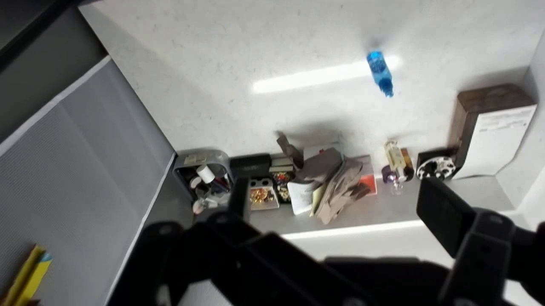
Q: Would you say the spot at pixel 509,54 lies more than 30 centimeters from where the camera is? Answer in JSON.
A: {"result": true}
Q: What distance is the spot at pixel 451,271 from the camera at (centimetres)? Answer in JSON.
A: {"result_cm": 7.9}
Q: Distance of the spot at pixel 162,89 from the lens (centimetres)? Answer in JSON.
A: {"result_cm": 69.1}
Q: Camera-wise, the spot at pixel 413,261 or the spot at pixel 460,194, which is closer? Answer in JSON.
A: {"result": "spot at pixel 413,261"}
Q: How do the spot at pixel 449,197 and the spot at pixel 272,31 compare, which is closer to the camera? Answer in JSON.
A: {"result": "spot at pixel 449,197"}
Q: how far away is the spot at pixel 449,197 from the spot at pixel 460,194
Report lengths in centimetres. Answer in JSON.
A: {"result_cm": 82.6}
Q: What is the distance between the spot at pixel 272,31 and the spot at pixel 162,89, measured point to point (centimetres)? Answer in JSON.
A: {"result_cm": 27.9}
